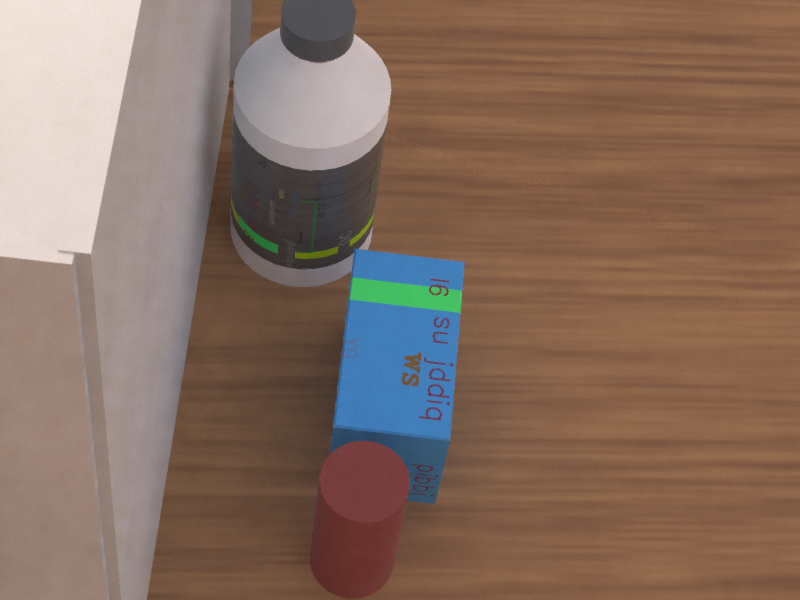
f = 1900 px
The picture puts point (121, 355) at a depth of 58.4cm.
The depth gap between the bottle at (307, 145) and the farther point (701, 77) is 17.8cm.
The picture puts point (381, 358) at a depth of 78.6cm.
